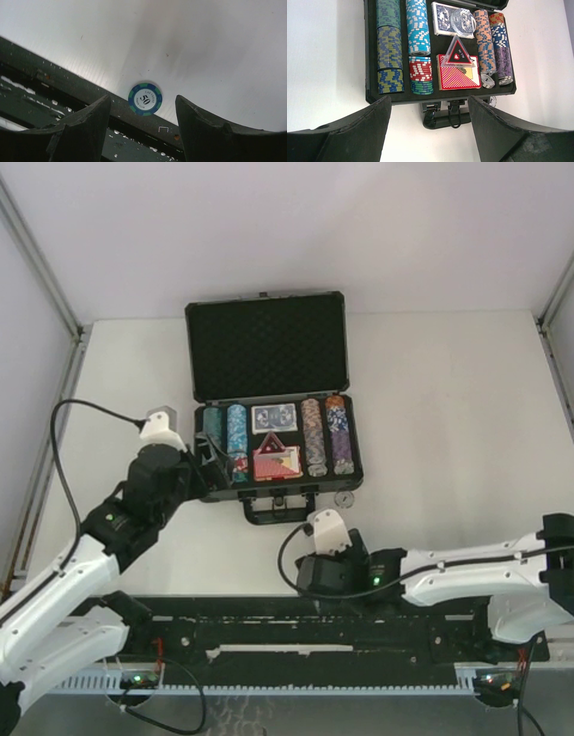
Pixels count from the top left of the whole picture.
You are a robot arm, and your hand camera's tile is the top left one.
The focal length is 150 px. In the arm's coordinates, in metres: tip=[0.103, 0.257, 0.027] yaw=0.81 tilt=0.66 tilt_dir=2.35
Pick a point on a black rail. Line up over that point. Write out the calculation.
Black rail: at (33, 87)
Where the gripper would land: (142, 91)
Gap right in the image ≈ -0.129 m
Gap up in the image ≈ 0.003 m
Image right, in the arm's axes = (cos(yaw), sin(yaw)) = (cos(0.81), sin(0.81)) = (0.689, 0.724)
Image up, in the arm's axes = (-sin(yaw), cos(yaw)) = (-0.724, 0.689)
Move = gap right * image right + gap up * image up = -0.129 * (0.689, 0.724) + 0.003 * (-0.724, 0.689) = (-0.091, -0.091) m
Goal = tip + move = (0.103, 0.257) + (-0.091, -0.091) = (0.012, 0.166) m
Distance to move = sqrt((-0.091)^2 + (-0.091)^2) = 0.129 m
Lined up already (within 0.02 m)? 0.129 >= 0.02, so no
